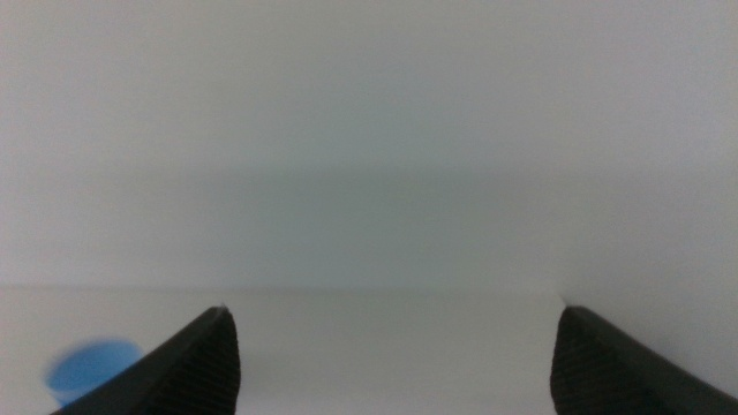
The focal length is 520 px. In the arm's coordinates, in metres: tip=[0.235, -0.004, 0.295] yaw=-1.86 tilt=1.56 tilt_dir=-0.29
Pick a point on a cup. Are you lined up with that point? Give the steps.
Cup: at (91, 368)
Spot straight below the gripper: below the picture
Error right in the picture ≈ -0.253 m
Error up in the picture ≈ 0.280 m
Picture right, in the arm's axes = (cos(yaw), sin(yaw)) = (cos(-1.86), sin(-1.86)) = (-0.285, -0.958)
Picture up, in the arm's axes = (-sin(yaw), cos(yaw)) = (0.958, -0.285)
Move = error right * picture right + error up * picture up = -0.253 * (-0.285, -0.958) + 0.280 * (0.958, -0.285) = (0.340, 0.163) m
Goal = tip + move = (0.235, -0.004) + (0.340, 0.163) = (0.575, 0.159) m
Length of the move = sqrt(0.340^2 + 0.163^2) = 0.377 m
Lined up (within 0.02 m)? 0.377 >= 0.02, so no
